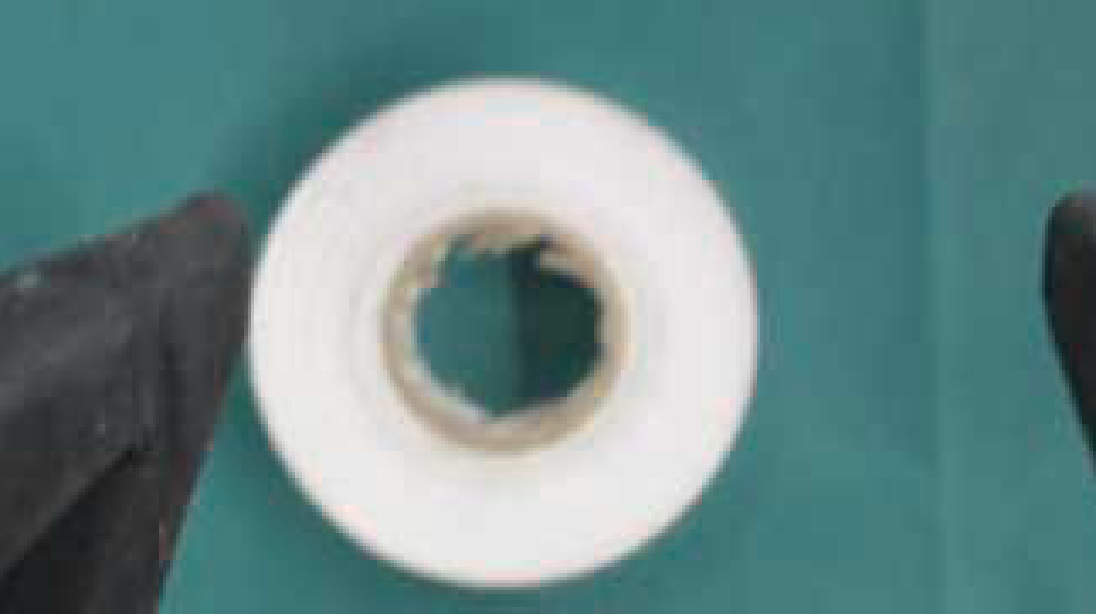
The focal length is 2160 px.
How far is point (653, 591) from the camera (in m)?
0.34
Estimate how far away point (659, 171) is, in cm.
32.5
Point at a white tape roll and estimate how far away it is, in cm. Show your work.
Location: (524, 500)
Edges: (503, 79), (503, 585)
Size in pixels = 585 − 79 = 506 px
Actual size ≈ 7.7 cm
Depth = focal length × actual size ÷ size in pixels = 2160 × 7.7 ÷ 506 = 32.9 cm
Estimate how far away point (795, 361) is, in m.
0.34
